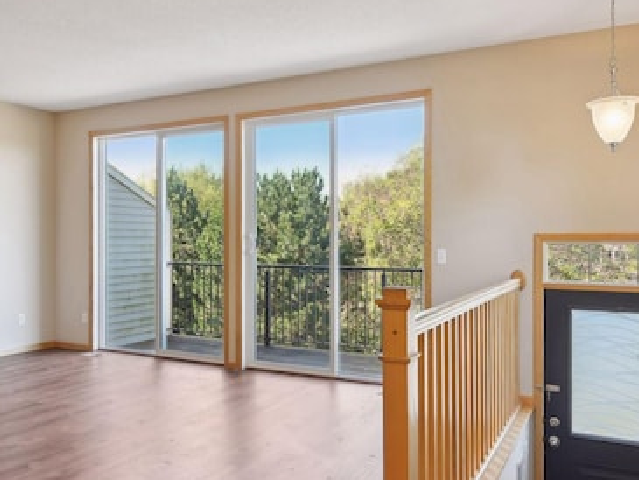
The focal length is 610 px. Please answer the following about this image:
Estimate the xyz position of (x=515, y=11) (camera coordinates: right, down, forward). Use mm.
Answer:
(1262, -1479, 4052)

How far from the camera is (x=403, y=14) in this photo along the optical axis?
408 cm

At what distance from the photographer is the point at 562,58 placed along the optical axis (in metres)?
4.53

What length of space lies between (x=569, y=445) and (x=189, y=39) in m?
3.97

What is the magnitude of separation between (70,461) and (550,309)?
334 centimetres

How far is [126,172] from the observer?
664 centimetres

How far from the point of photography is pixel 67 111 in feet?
22.3

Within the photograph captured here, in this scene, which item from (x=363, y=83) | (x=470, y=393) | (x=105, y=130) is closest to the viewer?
(x=470, y=393)

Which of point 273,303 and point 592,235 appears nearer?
point 592,235

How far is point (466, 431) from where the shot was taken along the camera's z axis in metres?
2.99

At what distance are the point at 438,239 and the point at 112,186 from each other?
3.79 meters

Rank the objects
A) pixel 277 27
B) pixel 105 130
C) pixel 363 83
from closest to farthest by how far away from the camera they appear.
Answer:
pixel 277 27 < pixel 363 83 < pixel 105 130

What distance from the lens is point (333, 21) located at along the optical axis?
417cm

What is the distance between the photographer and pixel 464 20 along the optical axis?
420cm

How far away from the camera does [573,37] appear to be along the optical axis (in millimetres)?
4503

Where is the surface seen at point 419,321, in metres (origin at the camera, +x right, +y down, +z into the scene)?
(0.35, 0.29, 2.17)

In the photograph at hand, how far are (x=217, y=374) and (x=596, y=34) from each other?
4.11 metres

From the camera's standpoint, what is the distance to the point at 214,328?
6.11 m

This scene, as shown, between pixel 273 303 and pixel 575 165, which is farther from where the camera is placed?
pixel 273 303

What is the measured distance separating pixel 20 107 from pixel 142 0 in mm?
3520

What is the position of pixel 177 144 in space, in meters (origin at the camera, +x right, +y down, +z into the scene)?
(-1.50, -1.00, 6.31)

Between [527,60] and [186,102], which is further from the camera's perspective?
[186,102]

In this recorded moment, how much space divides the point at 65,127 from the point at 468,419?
574cm
